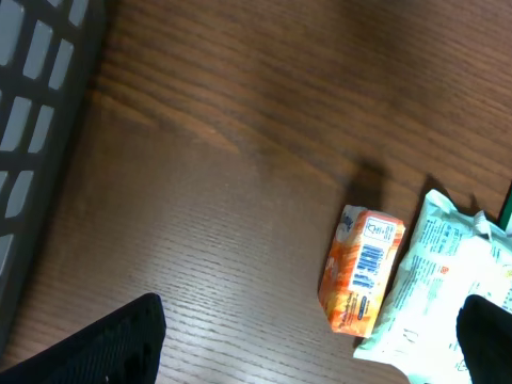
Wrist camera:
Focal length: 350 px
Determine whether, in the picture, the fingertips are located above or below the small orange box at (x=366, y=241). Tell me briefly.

In the picture, the fingertips are below the small orange box at (x=366, y=241).

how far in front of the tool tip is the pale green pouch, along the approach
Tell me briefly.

Around 11.9 cm forward.

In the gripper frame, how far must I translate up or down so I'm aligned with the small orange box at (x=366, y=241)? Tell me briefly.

Move the gripper 4.3 cm down.

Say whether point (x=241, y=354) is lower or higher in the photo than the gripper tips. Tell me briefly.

In the photo, point (x=241, y=354) appears lower than the gripper tips.

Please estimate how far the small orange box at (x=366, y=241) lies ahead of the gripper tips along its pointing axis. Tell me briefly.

Still 9.9 cm.

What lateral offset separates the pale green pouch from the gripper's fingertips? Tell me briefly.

Looks like 10.5 cm to the right.

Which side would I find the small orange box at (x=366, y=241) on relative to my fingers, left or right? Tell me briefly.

Should be right.

